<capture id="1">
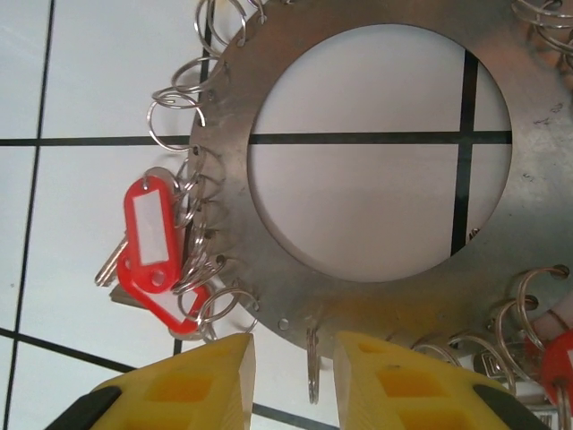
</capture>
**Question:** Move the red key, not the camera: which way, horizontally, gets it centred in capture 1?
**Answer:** right

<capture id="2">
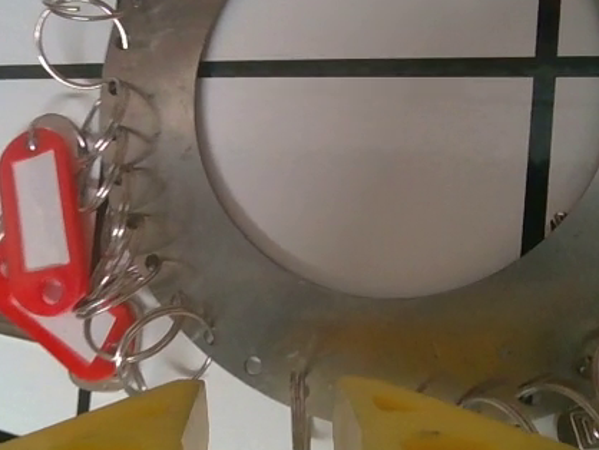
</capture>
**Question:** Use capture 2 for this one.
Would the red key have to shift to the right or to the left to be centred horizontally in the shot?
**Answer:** right

